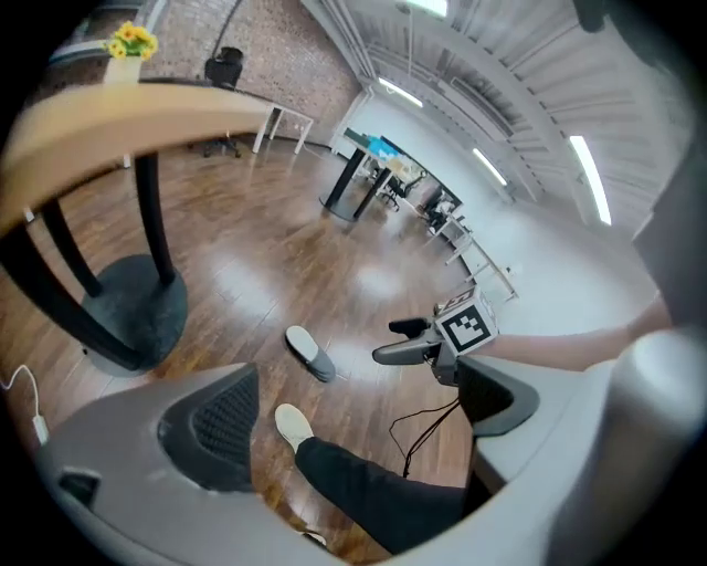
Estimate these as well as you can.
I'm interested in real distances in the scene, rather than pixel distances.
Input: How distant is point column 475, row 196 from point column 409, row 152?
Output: Roughly 297.4 cm in a straight line.
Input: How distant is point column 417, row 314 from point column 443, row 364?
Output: Roughly 146.6 cm in a straight line.
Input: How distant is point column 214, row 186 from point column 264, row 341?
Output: Roughly 139.6 cm in a straight line.
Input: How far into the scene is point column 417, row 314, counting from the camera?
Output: That's 159.5 cm.
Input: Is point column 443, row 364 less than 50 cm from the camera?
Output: yes
